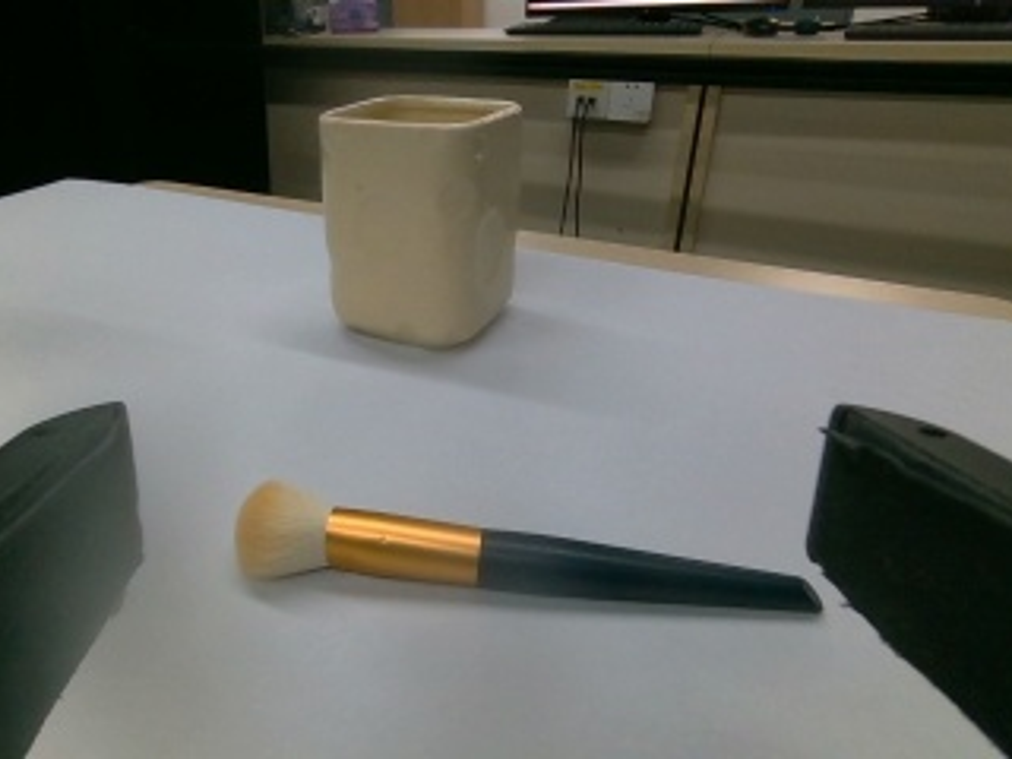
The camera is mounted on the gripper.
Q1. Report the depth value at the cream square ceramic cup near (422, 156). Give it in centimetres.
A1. 29.4

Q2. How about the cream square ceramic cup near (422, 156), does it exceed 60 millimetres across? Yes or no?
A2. Yes.

